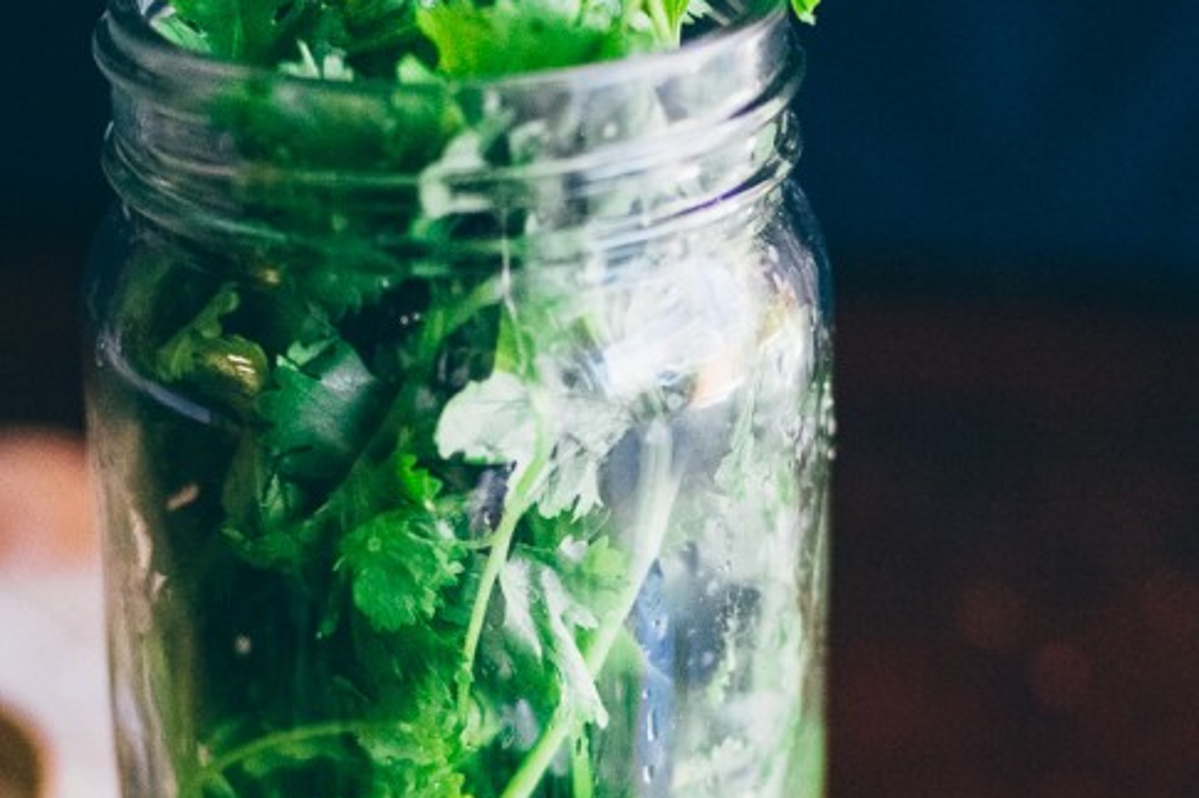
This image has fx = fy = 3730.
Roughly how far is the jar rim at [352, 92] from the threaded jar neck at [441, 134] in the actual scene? 1.2 cm
